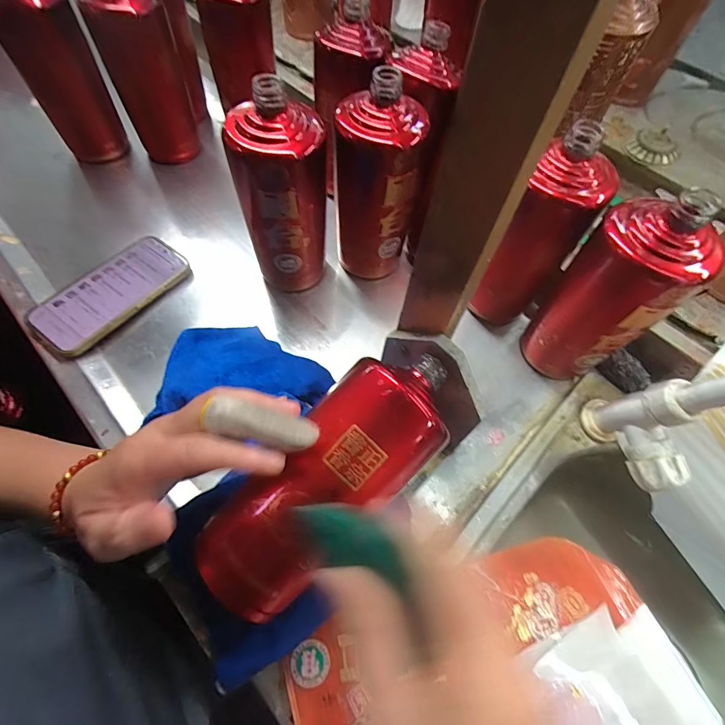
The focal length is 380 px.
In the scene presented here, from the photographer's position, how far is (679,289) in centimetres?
26.6

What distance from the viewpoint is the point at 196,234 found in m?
0.478

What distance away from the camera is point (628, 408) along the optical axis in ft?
1.078

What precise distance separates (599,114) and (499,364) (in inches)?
11.49

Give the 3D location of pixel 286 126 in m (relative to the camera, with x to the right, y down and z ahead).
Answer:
(-0.060, -0.187, 0.304)

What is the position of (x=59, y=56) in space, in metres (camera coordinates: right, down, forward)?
(-0.329, -0.333, 0.416)

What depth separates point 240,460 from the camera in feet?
0.672

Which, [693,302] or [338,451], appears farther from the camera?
[693,302]

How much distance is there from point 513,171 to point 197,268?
425 millimetres

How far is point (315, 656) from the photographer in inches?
10.89

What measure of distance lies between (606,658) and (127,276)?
0.552 metres

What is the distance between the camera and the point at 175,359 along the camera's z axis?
37.1cm

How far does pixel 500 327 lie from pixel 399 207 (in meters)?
0.182

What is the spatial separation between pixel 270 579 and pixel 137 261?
36.6 cm

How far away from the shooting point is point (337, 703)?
0.264 metres

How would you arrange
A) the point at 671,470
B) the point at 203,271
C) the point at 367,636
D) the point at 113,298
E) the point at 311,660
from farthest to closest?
the point at 203,271 > the point at 113,298 > the point at 671,470 > the point at 311,660 > the point at 367,636

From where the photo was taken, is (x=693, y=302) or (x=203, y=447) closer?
(x=203, y=447)

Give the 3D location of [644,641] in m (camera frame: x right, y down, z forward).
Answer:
(0.214, 0.212, 0.291)

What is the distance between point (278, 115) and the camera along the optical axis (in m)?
0.293

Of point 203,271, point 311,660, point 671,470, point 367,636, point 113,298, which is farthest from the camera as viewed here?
point 203,271

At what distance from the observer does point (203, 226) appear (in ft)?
1.577

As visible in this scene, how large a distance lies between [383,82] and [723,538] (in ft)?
1.616

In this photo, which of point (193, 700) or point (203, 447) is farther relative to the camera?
point (193, 700)
